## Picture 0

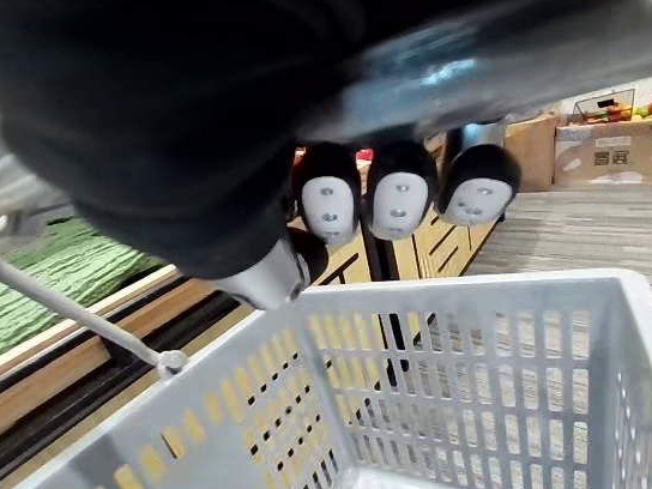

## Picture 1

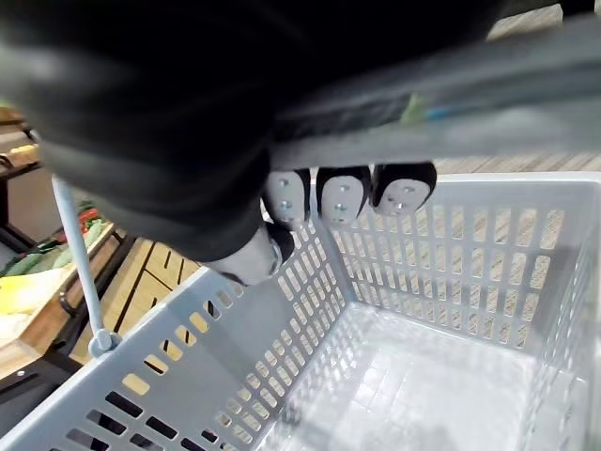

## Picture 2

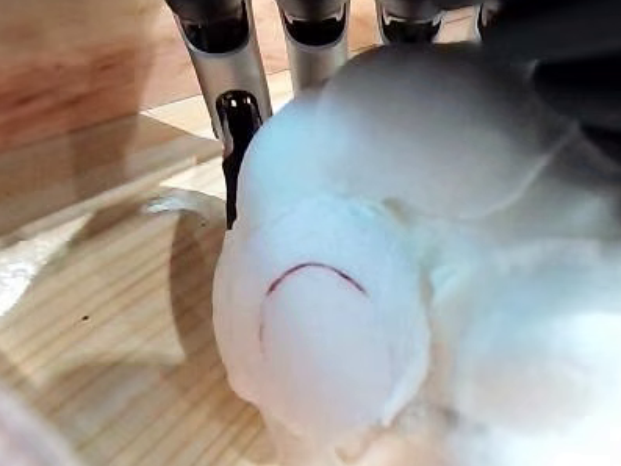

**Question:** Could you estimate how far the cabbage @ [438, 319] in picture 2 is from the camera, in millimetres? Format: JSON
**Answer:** {"estimate_mm": 65}

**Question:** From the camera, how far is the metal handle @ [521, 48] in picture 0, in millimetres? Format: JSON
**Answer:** {"estimate_mm": 56}

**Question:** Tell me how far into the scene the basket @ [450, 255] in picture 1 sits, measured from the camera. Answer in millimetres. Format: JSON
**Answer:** {"estimate_mm": 249}

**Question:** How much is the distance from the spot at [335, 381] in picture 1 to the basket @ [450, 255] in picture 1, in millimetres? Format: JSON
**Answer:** {"estimate_mm": 186}

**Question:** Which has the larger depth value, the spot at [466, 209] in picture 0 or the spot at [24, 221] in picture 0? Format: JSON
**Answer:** {"estimate": "spot at [24, 221] in picture 0"}

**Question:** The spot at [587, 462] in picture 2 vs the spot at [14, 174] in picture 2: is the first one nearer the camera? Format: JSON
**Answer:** {"estimate": true}

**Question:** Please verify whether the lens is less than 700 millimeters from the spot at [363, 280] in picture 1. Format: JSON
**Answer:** {"estimate": true}

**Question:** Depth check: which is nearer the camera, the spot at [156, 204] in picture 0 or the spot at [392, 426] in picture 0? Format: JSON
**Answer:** {"estimate": "spot at [156, 204] in picture 0"}

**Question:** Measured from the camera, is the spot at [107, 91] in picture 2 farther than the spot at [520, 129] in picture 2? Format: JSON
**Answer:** {"estimate": true}

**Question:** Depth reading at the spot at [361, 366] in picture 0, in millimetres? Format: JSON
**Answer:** {"estimate_mm": 310}

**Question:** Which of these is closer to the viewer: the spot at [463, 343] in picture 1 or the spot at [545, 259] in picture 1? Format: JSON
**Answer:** {"estimate": "spot at [545, 259] in picture 1"}

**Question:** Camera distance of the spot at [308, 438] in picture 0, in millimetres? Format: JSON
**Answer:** {"estimate_mm": 313}

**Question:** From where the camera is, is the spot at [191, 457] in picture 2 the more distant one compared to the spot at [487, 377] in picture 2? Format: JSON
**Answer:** {"estimate": true}

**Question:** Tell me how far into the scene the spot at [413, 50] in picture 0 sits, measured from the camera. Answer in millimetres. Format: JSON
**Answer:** {"estimate_mm": 61}

